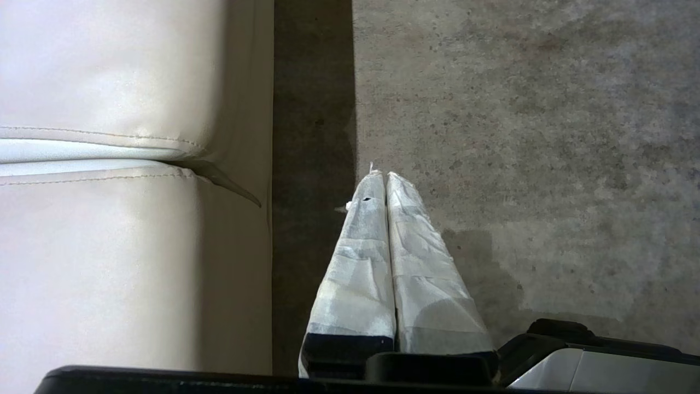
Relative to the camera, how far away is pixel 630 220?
0.652m

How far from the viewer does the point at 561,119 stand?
682 millimetres

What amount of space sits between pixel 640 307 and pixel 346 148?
23.70 inches

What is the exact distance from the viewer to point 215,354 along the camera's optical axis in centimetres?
23.8

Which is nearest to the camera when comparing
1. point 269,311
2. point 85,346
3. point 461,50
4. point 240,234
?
point 85,346

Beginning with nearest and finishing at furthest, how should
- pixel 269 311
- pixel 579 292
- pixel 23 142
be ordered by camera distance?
pixel 23 142, pixel 269 311, pixel 579 292

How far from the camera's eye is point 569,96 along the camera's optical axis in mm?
689

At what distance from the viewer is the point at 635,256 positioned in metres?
0.642

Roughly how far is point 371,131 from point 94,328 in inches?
21.80

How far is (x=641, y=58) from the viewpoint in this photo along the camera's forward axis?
70.0cm

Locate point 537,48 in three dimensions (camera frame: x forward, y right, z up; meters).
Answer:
(0.703, 0.376, 0.315)

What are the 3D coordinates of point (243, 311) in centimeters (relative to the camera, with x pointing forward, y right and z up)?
(31.8, -9.7, -9.6)

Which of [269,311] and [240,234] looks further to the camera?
[269,311]

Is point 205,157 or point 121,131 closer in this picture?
point 121,131

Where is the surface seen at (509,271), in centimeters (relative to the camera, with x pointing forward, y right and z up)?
(63.9, 28.7, -12.1)

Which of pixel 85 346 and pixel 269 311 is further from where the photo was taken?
pixel 269 311

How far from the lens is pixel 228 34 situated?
0.874 feet

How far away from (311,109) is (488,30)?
0.392m

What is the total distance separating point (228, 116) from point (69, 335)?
0.170 m

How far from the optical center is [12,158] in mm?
223

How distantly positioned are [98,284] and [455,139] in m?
0.609

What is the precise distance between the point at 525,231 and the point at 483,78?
0.308 m

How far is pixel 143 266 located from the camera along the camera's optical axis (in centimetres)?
21.2
